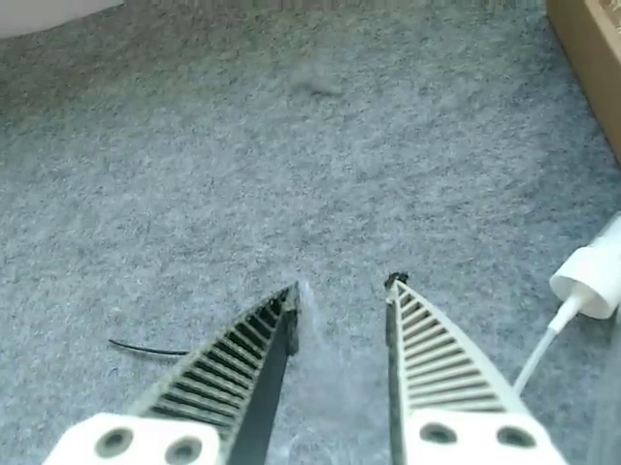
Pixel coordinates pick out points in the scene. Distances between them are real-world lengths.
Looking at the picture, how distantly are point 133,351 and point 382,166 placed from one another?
16.6 cm

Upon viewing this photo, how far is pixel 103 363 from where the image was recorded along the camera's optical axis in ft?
0.78

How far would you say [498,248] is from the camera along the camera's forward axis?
19.6 centimetres

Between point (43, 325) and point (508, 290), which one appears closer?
point (508, 290)

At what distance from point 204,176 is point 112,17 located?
25.5 centimetres

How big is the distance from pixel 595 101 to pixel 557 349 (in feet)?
0.39

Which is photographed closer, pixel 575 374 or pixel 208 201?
pixel 575 374

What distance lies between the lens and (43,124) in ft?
1.22

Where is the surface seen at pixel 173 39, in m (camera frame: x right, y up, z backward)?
(-0.115, 0.162, -0.368)

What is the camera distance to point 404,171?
23.1 centimetres

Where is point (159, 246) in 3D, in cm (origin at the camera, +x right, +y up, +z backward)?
(-9.1, -0.9, -26.4)

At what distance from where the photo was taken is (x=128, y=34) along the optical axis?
0.40m

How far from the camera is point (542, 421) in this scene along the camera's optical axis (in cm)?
16.0

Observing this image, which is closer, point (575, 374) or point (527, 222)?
point (575, 374)

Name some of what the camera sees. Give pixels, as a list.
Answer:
- thin black wire (163, 352)

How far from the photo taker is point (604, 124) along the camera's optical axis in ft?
0.66

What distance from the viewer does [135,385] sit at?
0.733 ft

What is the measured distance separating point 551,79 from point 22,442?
0.34 metres
